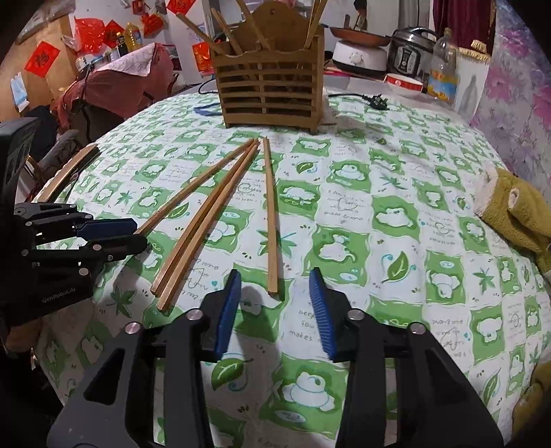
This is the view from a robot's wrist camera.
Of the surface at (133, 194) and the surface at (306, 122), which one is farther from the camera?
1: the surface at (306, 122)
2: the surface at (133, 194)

1

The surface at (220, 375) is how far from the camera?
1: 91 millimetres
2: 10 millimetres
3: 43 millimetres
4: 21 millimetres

1

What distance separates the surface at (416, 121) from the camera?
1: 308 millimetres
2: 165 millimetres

1

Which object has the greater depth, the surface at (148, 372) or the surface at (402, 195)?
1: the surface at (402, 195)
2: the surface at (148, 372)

1

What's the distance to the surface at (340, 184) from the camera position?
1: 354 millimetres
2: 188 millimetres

2

